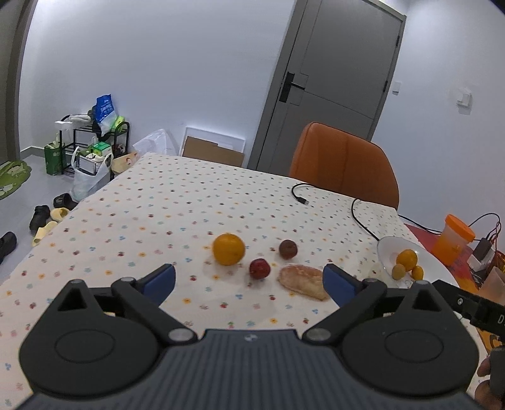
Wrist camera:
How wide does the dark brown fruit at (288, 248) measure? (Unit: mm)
27 mm
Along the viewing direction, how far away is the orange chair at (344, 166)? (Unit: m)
0.740 m
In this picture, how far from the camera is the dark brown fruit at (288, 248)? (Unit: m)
0.309 m
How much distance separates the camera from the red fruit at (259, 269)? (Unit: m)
0.259 m
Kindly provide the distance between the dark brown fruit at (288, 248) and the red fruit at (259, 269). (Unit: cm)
6.5 cm
